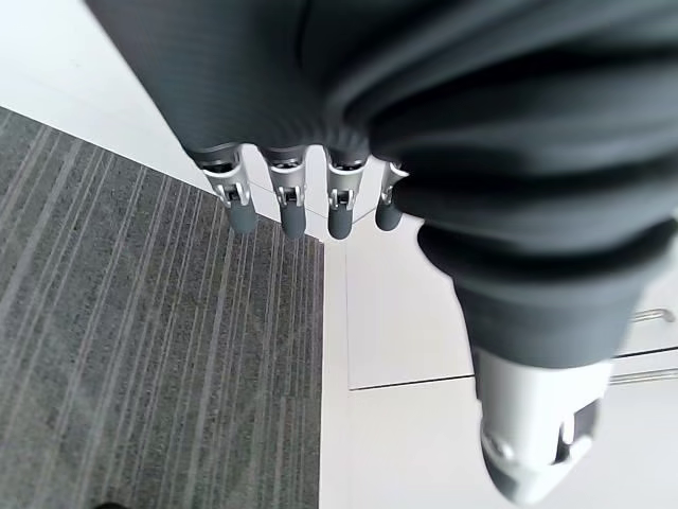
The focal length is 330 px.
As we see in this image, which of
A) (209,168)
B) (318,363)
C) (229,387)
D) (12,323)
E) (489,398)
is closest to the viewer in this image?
(489,398)

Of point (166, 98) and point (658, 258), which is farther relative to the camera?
point (166, 98)

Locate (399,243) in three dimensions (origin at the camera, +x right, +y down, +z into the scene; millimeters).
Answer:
(117, -65, 672)

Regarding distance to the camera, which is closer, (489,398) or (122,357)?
(489,398)

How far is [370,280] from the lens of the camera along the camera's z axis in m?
0.712

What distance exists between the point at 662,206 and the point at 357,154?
0.298ft

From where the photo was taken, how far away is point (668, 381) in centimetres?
31.5

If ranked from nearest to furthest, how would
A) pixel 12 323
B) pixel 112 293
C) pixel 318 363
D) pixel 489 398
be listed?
1. pixel 489 398
2. pixel 12 323
3. pixel 112 293
4. pixel 318 363

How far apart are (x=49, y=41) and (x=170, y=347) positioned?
48.1 cm

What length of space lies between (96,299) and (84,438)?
204 mm

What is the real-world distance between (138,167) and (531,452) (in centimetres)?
76.7

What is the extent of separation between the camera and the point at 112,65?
47.9 centimetres

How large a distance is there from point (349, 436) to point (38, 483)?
0.461 meters

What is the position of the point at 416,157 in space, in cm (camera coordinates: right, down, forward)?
(1.3, -2.1, 5.7)

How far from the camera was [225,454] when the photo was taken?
561 millimetres

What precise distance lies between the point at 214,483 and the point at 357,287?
445 mm

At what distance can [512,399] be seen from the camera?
57mm

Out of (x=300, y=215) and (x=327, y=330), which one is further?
(x=327, y=330)

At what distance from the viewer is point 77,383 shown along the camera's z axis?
1.553 feet

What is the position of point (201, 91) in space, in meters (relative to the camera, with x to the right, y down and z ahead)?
(-0.028, -0.036, 0.064)

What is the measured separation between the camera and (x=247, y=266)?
2.359ft

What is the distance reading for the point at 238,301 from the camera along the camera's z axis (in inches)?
26.63

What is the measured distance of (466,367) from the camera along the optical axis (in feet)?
1.588
